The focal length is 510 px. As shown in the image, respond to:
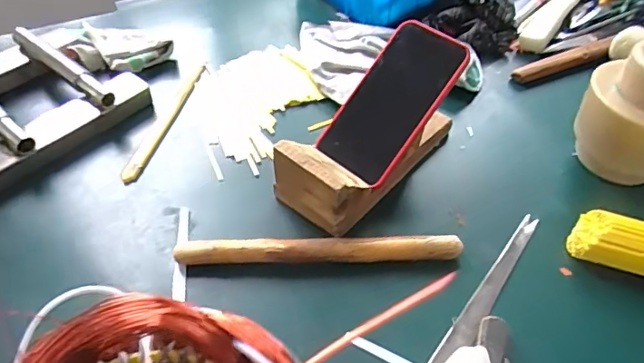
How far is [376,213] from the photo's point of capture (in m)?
0.495

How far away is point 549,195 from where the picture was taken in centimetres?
52.1

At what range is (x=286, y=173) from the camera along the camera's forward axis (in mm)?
474

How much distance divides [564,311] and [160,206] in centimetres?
37.3

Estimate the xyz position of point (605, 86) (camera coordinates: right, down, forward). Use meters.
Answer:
(0.283, -0.095, 0.514)

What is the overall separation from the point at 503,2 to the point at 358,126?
34.7 centimetres

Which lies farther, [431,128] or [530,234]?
[431,128]

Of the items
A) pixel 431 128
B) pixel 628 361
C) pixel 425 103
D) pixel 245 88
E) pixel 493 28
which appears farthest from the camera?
pixel 493 28

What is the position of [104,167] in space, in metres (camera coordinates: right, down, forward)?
(-0.222, -0.014, 0.525)

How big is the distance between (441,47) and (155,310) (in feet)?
1.237

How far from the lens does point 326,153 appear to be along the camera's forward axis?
504mm

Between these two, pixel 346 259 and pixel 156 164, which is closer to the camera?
pixel 346 259

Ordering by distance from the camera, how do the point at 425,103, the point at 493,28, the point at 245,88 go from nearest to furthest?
the point at 425,103 < the point at 245,88 < the point at 493,28

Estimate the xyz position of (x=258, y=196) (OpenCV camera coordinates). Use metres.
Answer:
(-0.064, 0.015, 0.511)

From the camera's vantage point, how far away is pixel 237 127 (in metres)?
0.562

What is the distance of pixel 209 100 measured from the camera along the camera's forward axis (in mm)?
600

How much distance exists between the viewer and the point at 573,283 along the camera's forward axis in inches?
17.83

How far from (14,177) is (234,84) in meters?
0.252

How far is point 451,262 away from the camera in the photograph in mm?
452

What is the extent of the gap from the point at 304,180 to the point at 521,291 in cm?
21.1

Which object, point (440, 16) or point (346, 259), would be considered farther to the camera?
point (440, 16)

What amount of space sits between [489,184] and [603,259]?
4.93 inches

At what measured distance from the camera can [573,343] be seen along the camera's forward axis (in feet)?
1.369
